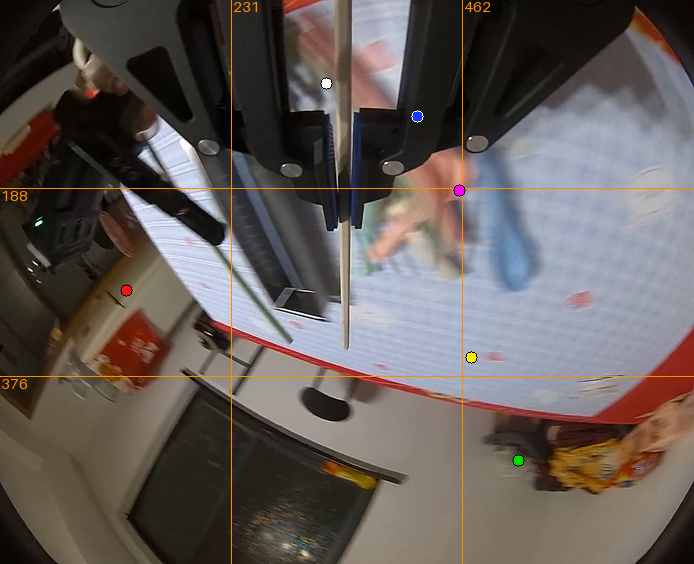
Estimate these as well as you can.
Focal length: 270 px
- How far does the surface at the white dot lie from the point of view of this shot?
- 0.167m
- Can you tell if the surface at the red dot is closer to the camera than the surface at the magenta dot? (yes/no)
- no
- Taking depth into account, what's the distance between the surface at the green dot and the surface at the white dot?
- 1.133m
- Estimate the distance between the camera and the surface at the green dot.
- 0.661m
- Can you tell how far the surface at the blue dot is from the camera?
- 0.058m
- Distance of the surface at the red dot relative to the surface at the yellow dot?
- 1.973m
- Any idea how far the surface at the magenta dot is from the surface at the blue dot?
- 0.139m
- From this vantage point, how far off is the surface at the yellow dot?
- 0.357m
